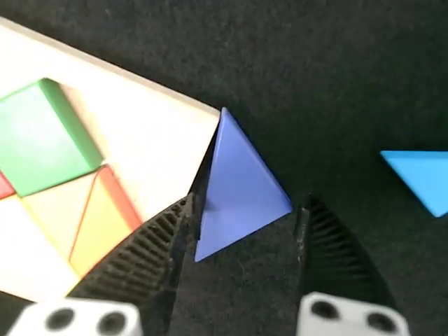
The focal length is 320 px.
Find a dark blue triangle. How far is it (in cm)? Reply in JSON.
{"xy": [238, 185], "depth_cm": 12.8}
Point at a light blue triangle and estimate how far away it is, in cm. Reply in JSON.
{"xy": [420, 179], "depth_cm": 11.9}
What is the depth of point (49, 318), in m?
0.073
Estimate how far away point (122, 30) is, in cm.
10.9
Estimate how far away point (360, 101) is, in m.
0.117
